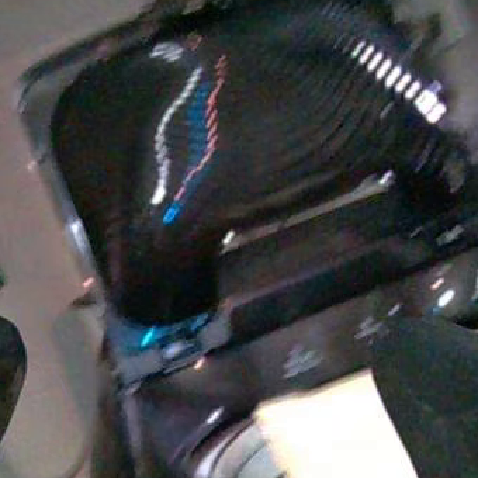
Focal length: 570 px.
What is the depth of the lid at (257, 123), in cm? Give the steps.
Actual size ≈ 46.9 cm
Edge pixels: (66, 218), (408, 49)
Size in pixels = √((408 - 66)² + (218 - 49)²) = 381 px
Distance from the camera = focal length · actual size / size in pixels = 570 · 46.9 / 381 = 70.2 cm
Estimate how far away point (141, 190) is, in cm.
66.1
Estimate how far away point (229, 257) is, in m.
0.67
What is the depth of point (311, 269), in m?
0.66
